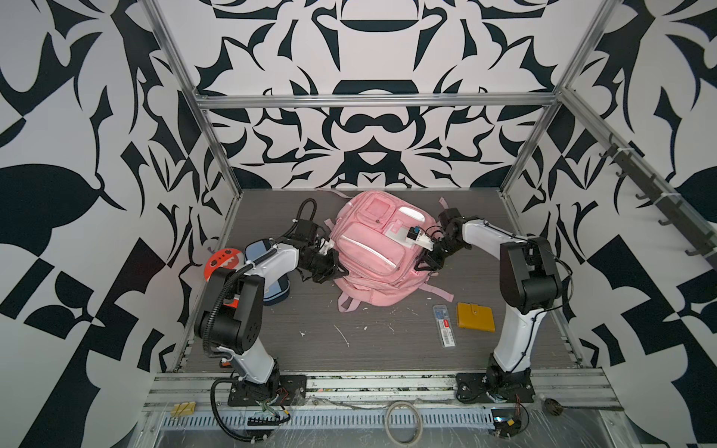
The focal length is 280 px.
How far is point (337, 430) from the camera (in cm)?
69.6
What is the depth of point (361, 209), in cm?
107.4
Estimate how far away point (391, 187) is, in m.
1.288
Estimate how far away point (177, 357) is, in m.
0.854
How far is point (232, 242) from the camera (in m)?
1.090
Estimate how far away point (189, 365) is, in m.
0.806
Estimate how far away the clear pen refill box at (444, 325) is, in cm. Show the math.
True size ≈ 12.5 cm
Edge pixels: (439, 304), (450, 346)
Apparent size = √((450 − 439)² + (346 − 304)²) = 43 px
Depth = focal length × true size ÷ apparent size = 280 × 12.5 ÷ 43 = 81.4 cm
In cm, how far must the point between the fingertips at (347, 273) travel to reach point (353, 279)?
3.5
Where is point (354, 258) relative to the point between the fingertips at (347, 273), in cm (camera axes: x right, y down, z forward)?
2.2, -4.5, 0.7
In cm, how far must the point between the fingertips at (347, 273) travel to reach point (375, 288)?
10.0
